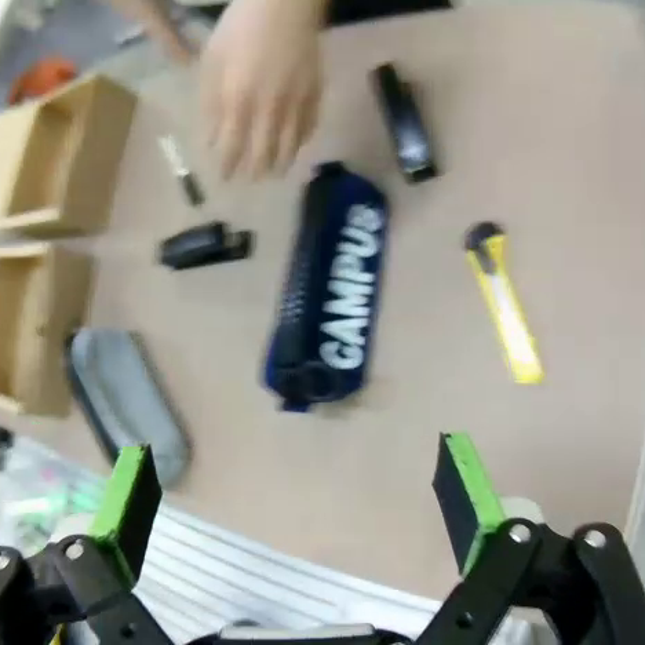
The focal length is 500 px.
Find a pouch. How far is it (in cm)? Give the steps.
Position in the image: (328, 295)
Endpoints: (306, 409), (359, 174)
Size in the image = √((359 − 306)² + (409 − 174)²) = 241 px
Actual size ≈ 21.5 cm
Depth = focal length × actual size / size in the image = 500 × 21.5 / 241 = 44.6 cm
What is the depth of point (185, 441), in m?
0.564
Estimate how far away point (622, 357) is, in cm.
33.6
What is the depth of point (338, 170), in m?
0.431
